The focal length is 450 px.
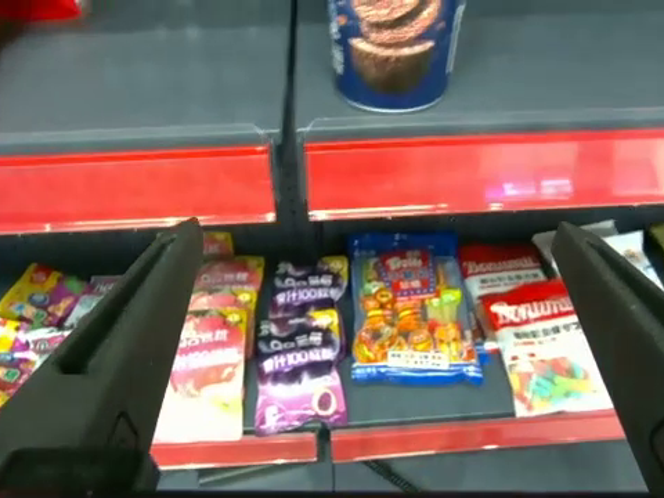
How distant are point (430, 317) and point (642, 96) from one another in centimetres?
38.4

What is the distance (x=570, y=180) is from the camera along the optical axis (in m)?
0.229

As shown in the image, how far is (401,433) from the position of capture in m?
0.514

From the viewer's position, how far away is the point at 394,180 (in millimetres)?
227

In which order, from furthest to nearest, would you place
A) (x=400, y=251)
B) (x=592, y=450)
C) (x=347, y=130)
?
(x=592, y=450)
(x=400, y=251)
(x=347, y=130)

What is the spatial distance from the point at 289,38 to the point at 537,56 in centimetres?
15.2

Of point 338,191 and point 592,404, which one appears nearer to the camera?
point 338,191

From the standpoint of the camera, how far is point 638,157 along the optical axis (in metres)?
0.225

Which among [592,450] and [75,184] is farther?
[592,450]

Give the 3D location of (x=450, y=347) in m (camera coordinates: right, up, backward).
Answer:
(0.145, -0.121, -0.548)

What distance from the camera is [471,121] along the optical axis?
0.730 ft

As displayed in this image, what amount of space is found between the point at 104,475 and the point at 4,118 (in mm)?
251

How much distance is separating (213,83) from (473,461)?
33.28 inches

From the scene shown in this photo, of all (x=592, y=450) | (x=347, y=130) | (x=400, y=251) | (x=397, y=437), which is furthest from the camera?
(x=592, y=450)

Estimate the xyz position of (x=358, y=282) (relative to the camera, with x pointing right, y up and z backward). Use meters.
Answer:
(0.037, -0.047, -0.615)

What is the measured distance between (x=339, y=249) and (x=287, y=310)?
13.2 centimetres

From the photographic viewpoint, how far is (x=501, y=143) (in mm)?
220

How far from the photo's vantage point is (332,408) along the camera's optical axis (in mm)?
521

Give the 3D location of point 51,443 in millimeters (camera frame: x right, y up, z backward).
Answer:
(-39, -27, -64)

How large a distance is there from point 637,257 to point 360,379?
0.422m

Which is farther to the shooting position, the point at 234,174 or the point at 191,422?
the point at 191,422

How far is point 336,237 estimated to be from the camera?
67.8 cm

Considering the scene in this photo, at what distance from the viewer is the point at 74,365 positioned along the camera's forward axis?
0.080 m
